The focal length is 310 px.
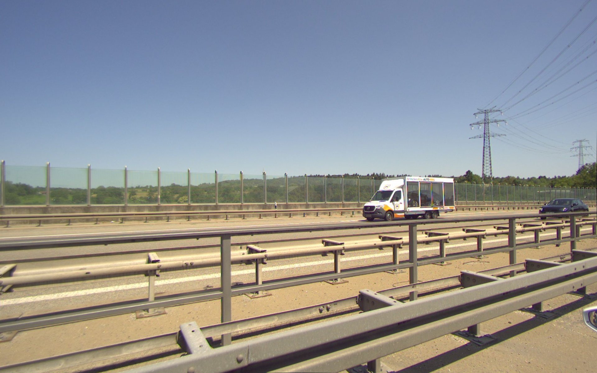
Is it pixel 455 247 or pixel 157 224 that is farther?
pixel 157 224

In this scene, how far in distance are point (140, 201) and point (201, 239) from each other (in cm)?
1229

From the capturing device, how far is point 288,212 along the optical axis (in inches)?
1025

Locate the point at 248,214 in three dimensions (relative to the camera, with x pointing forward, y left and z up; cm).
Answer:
(2429, 415, -198)

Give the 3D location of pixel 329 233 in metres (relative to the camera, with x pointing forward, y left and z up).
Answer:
(12.47, -1.16, -1.75)

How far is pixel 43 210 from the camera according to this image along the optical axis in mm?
17953

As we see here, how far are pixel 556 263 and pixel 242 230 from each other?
11.1 meters

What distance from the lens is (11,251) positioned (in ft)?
28.3

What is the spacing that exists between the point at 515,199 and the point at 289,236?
47335 mm

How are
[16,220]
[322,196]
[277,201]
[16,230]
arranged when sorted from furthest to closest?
[322,196]
[277,201]
[16,220]
[16,230]

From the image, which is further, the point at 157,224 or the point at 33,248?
the point at 157,224

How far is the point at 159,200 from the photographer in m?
21.3

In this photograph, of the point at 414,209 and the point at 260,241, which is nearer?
the point at 260,241

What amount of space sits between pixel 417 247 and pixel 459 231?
7.31ft

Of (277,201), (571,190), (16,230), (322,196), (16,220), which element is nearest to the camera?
(16,230)

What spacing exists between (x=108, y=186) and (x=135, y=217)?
2483 millimetres

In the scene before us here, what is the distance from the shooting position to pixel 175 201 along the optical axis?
21.8 metres

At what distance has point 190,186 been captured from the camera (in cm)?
2219

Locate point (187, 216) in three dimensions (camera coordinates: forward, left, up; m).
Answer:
(21.69, 8.01, -1.92)

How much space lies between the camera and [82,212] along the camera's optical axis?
59.0ft

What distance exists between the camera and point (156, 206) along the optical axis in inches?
827

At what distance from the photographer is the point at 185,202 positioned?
2208 cm

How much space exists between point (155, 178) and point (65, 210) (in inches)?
209
